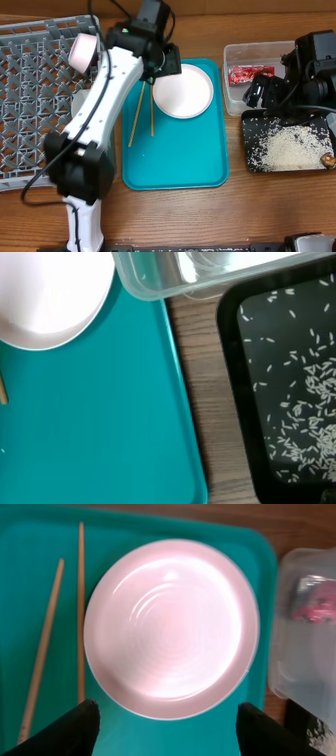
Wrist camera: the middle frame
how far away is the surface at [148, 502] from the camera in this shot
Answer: About 0.363 m.
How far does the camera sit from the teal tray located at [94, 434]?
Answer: About 0.368 m.
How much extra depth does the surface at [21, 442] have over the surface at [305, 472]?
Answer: About 0.094 m.
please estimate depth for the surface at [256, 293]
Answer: About 0.291 m.
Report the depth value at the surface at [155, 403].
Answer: About 0.339 m.
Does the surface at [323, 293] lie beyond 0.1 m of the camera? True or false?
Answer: True.
